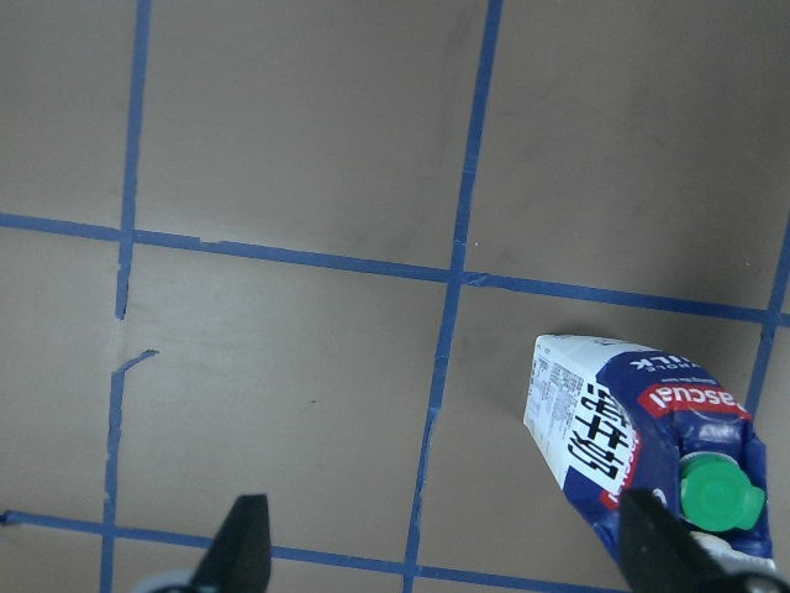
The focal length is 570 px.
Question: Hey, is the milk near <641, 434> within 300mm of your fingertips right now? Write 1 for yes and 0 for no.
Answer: 1

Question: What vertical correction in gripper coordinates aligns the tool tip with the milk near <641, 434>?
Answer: down by 21mm

